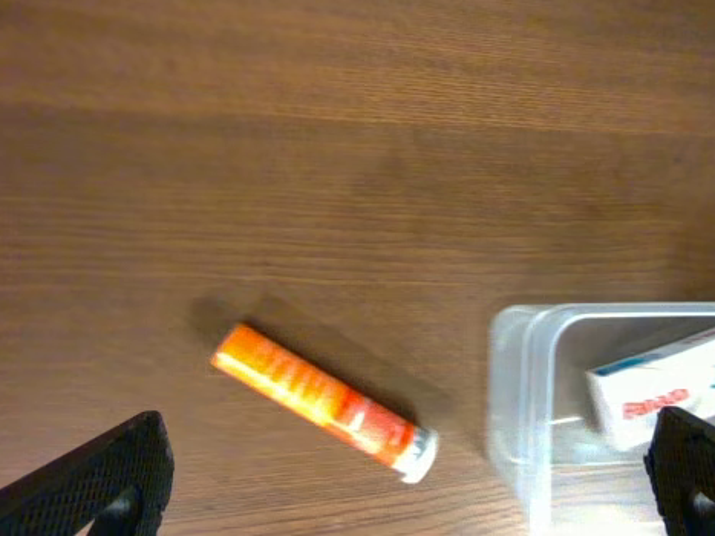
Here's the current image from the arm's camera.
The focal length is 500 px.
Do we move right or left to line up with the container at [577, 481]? right
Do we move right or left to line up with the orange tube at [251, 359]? left
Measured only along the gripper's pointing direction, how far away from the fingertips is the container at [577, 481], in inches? 6.8 inches
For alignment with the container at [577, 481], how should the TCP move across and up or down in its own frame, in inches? 4.5 inches right, 8.6 inches down
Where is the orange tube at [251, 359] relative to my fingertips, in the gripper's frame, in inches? 3.7 inches left, 4.1 inches down, 6.4 inches forward
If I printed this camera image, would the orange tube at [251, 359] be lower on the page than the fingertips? no
